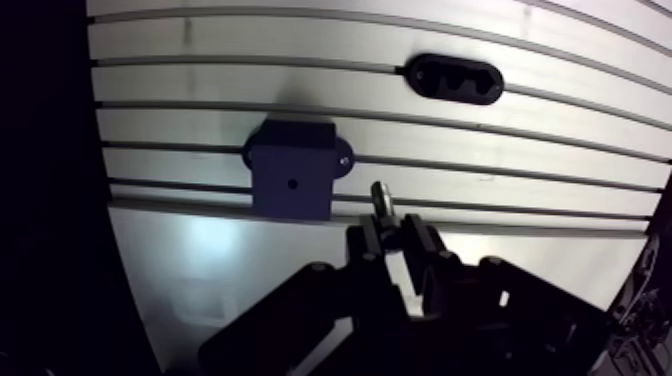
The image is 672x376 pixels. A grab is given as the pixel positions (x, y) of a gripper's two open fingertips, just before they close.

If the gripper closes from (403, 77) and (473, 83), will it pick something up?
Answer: No

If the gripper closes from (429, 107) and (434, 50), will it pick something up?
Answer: Yes

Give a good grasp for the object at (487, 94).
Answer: [[438, 115], [439, 44]]

